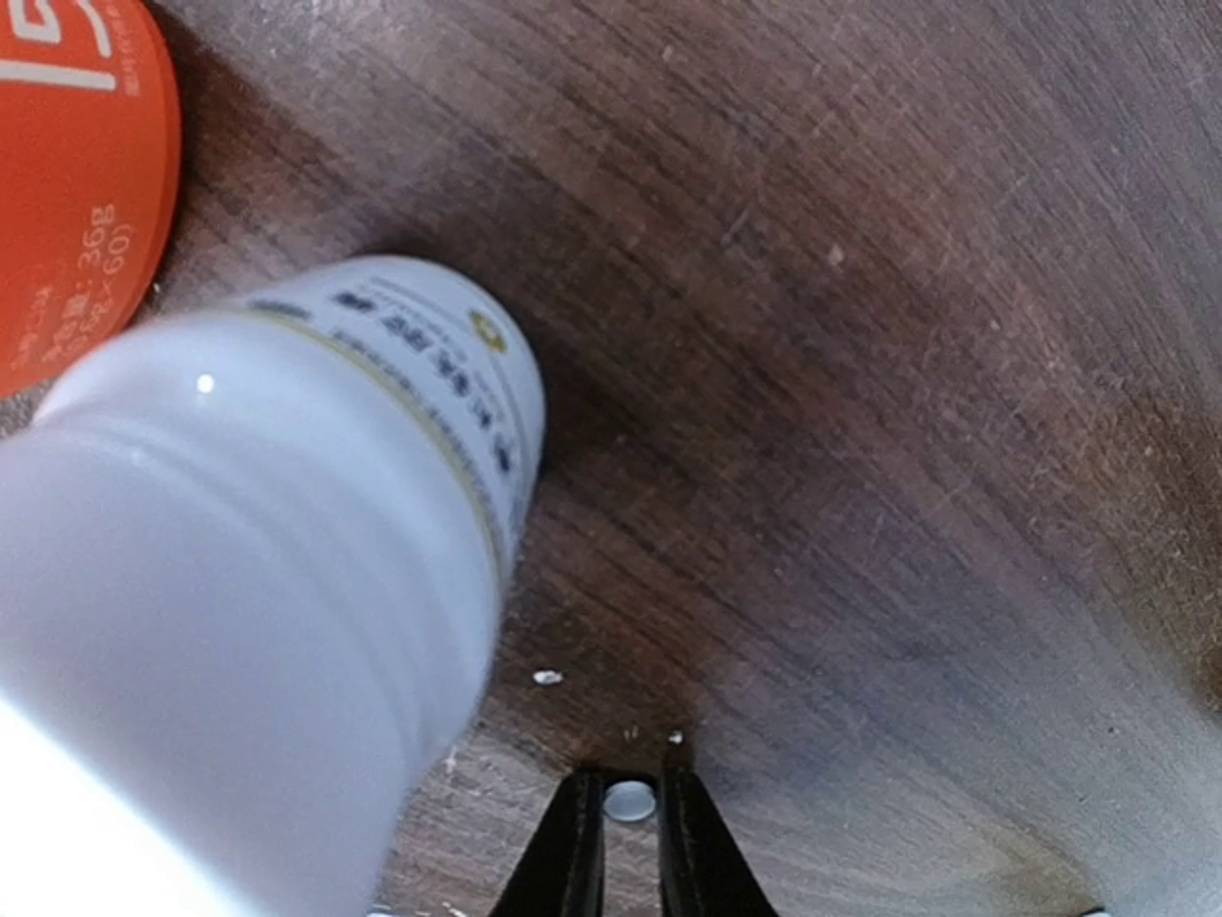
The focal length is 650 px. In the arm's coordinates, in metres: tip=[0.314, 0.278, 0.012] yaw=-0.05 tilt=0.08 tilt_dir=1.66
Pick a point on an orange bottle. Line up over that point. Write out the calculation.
Orange bottle: at (104, 123)
Going straight down, the gripper lands at: (631, 796)
Gap right in the image ~ -0.048 m
Gap up in the image ~ 0.099 m
Image right, in the arm's axes = (cos(yaw), sin(yaw)) = (cos(-0.05), sin(-0.05)) = (0.999, -0.050)
Image up, in the arm's axes = (-sin(yaw), cos(yaw)) = (0.050, 0.999)
Move = gap right * image right + gap up * image up = -0.048 * (0.999, -0.050) + 0.099 * (0.050, 0.999) = (-0.043, 0.101) m
Target = tip + move = (0.314, 0.278) + (-0.043, 0.101) = (0.271, 0.379) m
Length of the move = sqrt((-0.043)**2 + 0.101**2) = 0.110 m
Lined up already (within 0.02 m)? 0.110 >= 0.02, so no
